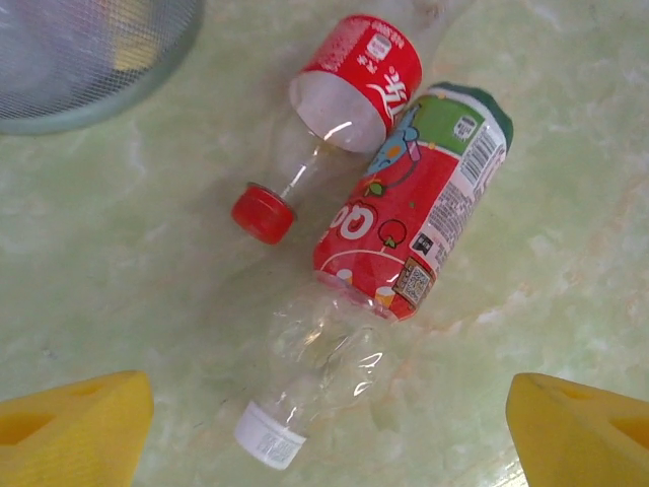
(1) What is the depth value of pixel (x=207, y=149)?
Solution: Around 25.2 cm.
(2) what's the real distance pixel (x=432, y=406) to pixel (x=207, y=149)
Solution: 20.3 cm
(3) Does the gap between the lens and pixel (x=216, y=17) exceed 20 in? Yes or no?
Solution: No
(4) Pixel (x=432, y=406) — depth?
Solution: Its depth is about 21.8 cm.
